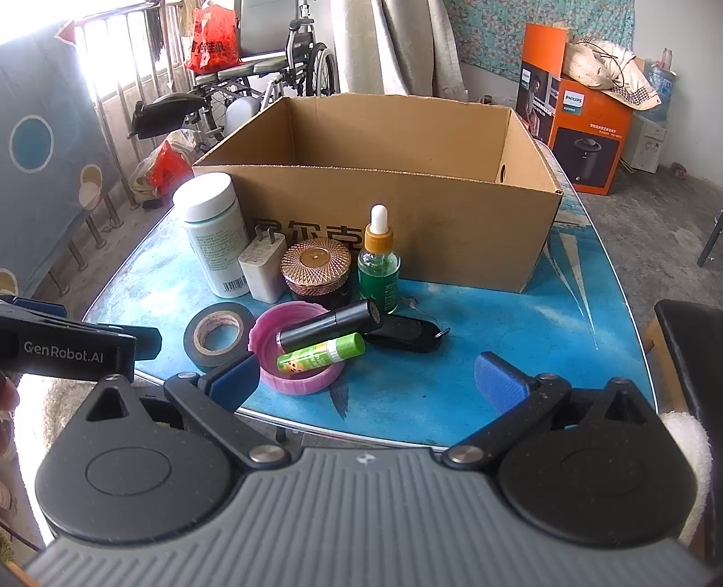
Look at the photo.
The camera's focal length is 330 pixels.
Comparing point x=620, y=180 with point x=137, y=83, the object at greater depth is point x=620, y=180.
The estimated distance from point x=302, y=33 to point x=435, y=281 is 1.494 m.
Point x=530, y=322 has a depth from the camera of 0.280 m.
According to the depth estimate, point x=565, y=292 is 0.305 m from the camera.
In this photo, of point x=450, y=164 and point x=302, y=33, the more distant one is point x=302, y=33.
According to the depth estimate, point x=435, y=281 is 0.314 m from the camera.
